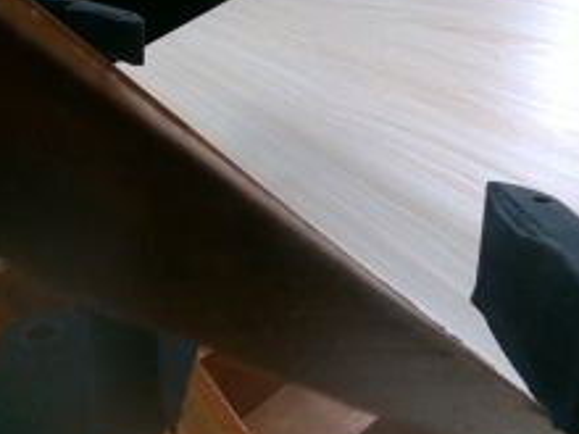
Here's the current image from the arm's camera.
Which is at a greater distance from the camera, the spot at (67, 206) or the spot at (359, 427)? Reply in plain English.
Of the pair the spot at (67, 206) and the spot at (359, 427), the one farther out is the spot at (359, 427).
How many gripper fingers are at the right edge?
Just one
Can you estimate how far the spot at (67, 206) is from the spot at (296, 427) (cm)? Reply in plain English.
The real-world distance between the spot at (296, 427) and the spot at (67, 206) is approximately 23.0 centimetres.
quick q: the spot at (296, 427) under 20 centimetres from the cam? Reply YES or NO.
NO.
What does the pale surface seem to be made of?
Light-grained wood
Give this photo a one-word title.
Diagonal
